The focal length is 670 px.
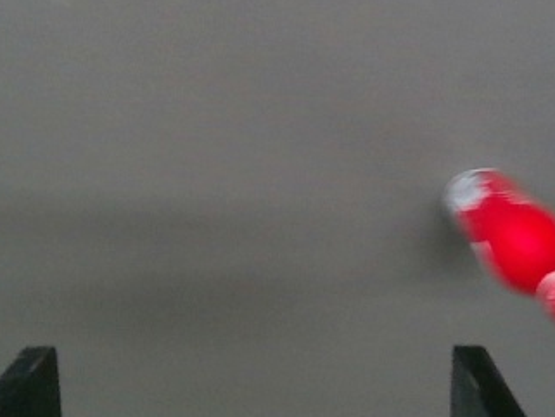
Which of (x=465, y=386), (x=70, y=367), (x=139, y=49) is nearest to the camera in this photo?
(x=465, y=386)

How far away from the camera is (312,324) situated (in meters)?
0.560

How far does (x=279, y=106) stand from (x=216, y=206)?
94 millimetres

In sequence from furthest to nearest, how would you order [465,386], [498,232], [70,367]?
1. [70,367]
2. [498,232]
3. [465,386]

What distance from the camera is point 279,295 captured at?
1.812ft

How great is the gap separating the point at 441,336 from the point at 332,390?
0.334ft

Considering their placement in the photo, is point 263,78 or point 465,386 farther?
point 263,78

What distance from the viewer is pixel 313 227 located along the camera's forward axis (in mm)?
531

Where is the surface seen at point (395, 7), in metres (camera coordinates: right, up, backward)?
(0.086, 0.146, -0.470)

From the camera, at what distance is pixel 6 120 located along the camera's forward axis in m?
0.502

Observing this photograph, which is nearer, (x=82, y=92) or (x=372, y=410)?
(x=82, y=92)

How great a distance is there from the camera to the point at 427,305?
552 millimetres

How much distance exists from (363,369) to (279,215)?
15.3cm

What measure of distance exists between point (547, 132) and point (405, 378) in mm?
234

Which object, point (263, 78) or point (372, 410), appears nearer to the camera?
point (263, 78)

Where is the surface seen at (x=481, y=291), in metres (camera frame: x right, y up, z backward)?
(0.165, -0.066, -0.546)

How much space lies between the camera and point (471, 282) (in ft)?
1.788

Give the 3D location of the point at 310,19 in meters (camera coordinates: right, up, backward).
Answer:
(0.024, 0.137, -0.474)

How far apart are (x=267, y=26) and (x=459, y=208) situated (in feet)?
0.629

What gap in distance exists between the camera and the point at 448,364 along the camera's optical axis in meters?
0.572

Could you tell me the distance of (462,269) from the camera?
21.27 inches

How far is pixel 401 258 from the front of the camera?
0.539 metres

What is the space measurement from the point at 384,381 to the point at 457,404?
45.7cm
